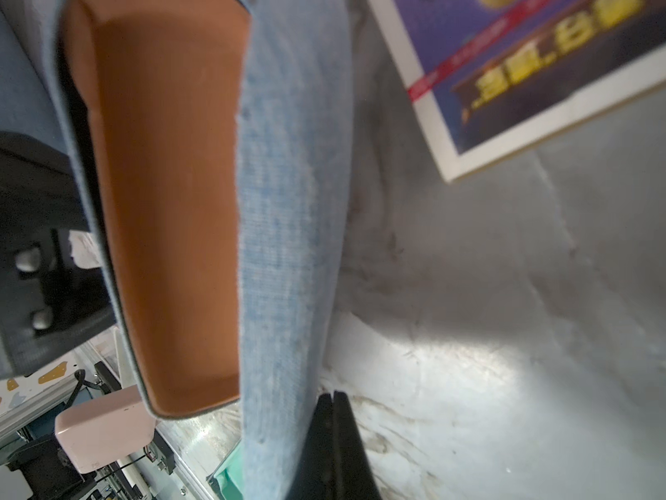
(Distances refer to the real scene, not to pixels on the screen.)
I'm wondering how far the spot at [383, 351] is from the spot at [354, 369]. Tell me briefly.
Roughly 0.8 inches in a straight line.
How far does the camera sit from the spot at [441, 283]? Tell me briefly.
3.4 inches.
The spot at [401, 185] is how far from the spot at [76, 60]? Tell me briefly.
~3.2 inches
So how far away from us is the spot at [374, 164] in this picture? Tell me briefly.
Somewhere near 3.3 inches.
